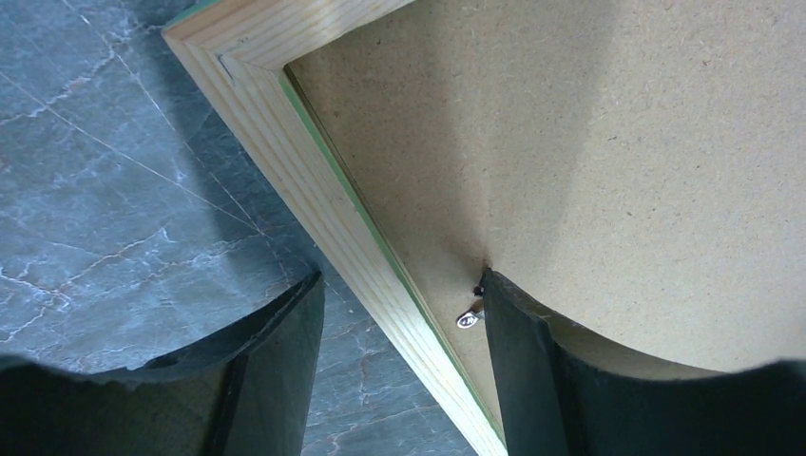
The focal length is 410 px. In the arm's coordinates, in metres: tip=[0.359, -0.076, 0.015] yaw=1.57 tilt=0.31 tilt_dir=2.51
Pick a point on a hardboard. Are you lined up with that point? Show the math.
Hardboard: at (569, 137)
Where the gripper would land: (404, 280)
Gap right in the picture: about 0.050 m
Gap up in the picture: about 0.053 m
Picture right, in the arm's axes = (cos(yaw), sin(yaw)) = (cos(1.57), sin(1.57)) = (0.001, 1.000)
Picture up, in the arm's axes = (-sin(yaw), cos(yaw)) = (-1.000, 0.001)
Move = gap right * picture right + gap up * picture up = 0.050 * (0.001, 1.000) + 0.053 * (-1.000, 0.001) = (-0.053, 0.050) m
Target = tip + move = (0.359, -0.076) + (-0.053, 0.050) = (0.306, -0.026) m
Distance to move = sqrt((-0.053)^2 + 0.050^2) = 0.073 m
Lined up (within 0.02 m)? 0.073 >= 0.02, so no
